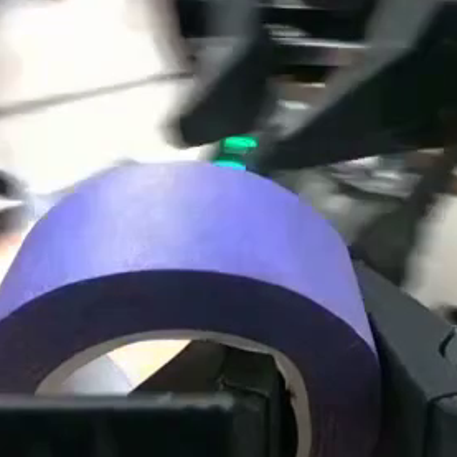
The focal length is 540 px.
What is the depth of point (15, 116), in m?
2.77
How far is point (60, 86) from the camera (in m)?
3.21
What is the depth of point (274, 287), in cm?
6.4
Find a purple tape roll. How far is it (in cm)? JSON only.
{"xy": [180, 251], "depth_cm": 6.5}
